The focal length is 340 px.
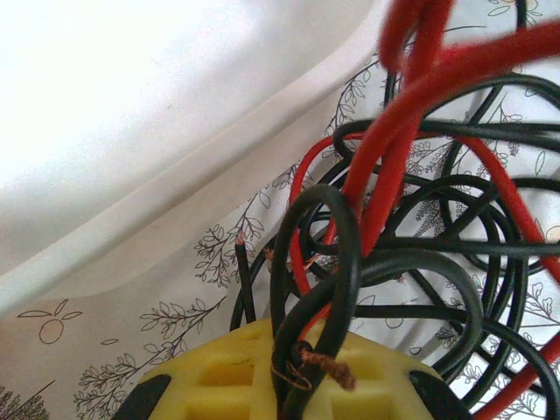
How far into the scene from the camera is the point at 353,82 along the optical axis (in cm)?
14.4

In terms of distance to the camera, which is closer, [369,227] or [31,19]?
[369,227]

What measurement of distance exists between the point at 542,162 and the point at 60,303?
0.618ft

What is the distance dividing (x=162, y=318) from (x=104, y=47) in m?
0.119

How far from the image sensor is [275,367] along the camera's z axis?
0.209ft

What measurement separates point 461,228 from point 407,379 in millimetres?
70

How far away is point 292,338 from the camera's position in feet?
0.206

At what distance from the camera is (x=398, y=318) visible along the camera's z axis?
117 mm

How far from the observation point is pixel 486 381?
0.332 feet

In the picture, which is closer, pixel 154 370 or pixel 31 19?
pixel 154 370

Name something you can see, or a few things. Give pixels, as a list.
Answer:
- black cable [317,263]

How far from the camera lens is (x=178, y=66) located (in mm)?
144

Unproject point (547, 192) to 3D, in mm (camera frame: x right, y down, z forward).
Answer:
(100, -7, 128)

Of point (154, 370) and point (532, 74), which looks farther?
point (532, 74)

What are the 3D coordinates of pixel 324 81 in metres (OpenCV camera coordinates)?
(0.008, -0.026, 0.069)

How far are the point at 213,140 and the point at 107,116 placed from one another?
9.8cm

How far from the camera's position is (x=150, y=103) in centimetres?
14.0

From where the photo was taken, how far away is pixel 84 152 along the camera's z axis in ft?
0.441
